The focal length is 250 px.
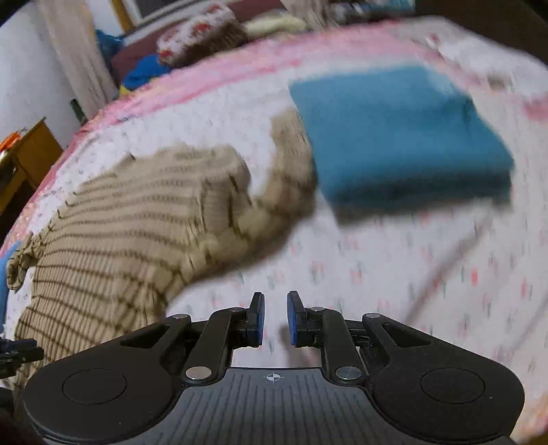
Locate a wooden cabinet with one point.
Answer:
[27,154]

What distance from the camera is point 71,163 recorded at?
543 mm

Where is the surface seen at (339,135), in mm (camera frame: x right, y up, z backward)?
(59, 93, -216)

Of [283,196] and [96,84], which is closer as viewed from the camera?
[283,196]

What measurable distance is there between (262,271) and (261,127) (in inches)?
9.53

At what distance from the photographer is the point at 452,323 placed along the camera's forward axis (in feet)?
0.44

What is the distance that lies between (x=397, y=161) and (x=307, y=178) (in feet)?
0.29

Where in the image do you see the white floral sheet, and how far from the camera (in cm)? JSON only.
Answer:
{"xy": [428, 274], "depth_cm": 16.4}

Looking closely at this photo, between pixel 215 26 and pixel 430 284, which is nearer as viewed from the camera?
pixel 430 284

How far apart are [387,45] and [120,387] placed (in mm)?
921

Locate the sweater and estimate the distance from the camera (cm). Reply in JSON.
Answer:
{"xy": [130, 219], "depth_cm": 27.2}

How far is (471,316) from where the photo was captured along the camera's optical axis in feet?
0.43

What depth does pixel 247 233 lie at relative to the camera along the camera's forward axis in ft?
0.67

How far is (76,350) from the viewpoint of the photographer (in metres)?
0.19

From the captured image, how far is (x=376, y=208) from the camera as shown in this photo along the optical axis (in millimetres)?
212

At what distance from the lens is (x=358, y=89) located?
23.9 centimetres

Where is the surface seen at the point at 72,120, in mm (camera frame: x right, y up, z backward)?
(-1933, 1113, -1674)

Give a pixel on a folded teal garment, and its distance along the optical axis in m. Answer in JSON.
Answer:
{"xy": [401, 137], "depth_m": 0.186}

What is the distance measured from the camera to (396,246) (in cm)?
18.9

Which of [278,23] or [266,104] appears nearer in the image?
[266,104]

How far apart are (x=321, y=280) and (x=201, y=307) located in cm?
9.9
